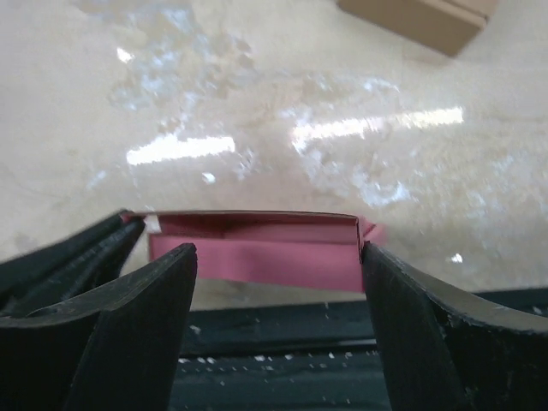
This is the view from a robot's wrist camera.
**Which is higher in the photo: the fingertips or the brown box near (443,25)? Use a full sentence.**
In the photo, the brown box near (443,25) appears higher than the fingertips.

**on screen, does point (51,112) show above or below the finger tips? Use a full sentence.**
In the picture, point (51,112) is above the finger tips.

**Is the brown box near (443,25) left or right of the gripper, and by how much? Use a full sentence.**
The lateral offset of the brown box near (443,25) from the gripper fingertips is 10.3 cm right.

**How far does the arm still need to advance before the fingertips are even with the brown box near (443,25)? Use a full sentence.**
Counting only the direction the gripper points, the brown box near (443,25) is ahead of the jaw tips by 14.1 cm.

